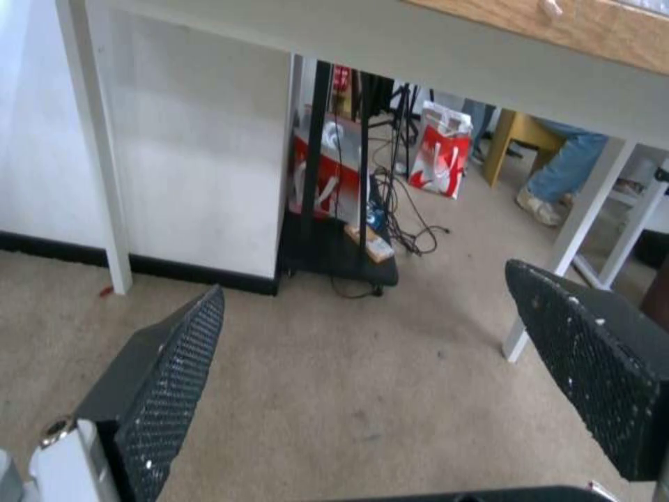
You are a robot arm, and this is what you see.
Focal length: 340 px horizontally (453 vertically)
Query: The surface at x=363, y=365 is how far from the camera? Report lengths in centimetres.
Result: 97.1cm
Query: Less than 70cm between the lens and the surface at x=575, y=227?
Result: No
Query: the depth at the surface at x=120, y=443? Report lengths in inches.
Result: 2.7in
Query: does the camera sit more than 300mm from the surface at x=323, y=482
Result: Yes
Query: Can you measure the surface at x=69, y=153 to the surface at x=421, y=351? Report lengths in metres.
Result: 1.071m
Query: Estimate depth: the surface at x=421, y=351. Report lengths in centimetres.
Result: 105.5cm
